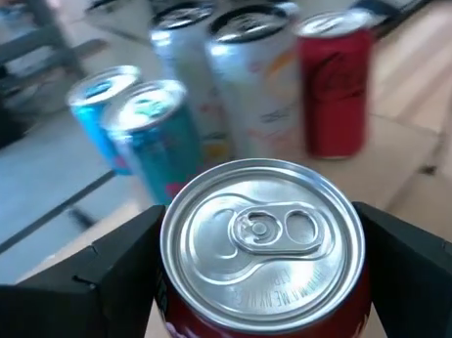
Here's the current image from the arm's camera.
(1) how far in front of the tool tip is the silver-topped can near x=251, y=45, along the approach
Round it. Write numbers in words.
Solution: ten centimetres
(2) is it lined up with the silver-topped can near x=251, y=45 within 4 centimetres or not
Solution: no
